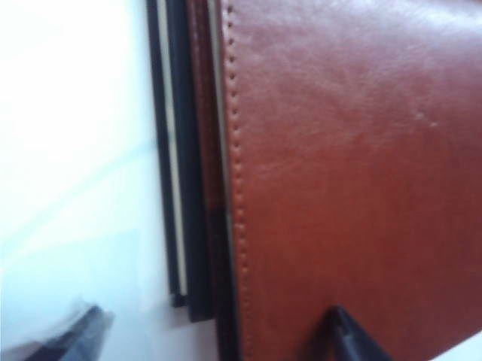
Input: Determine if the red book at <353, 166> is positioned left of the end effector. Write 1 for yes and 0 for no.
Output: 0
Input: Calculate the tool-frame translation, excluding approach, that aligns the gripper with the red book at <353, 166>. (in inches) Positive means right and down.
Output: (1.6, -1.3)
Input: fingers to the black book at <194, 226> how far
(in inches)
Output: 1.0
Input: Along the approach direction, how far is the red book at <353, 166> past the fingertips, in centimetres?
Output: 2.9
